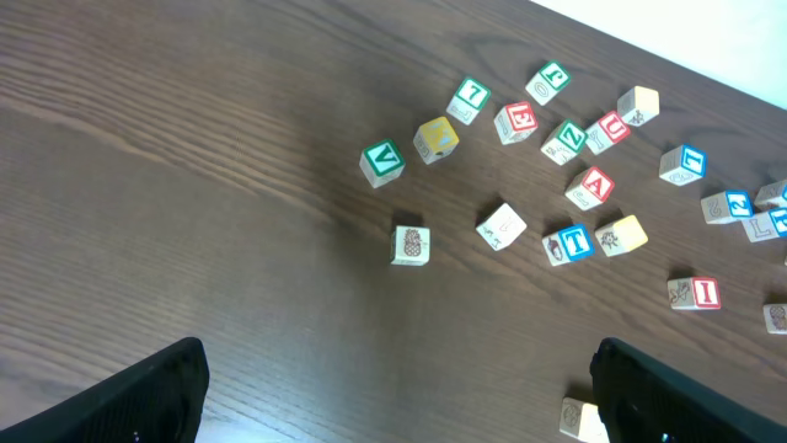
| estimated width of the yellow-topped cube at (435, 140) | 4 cm |
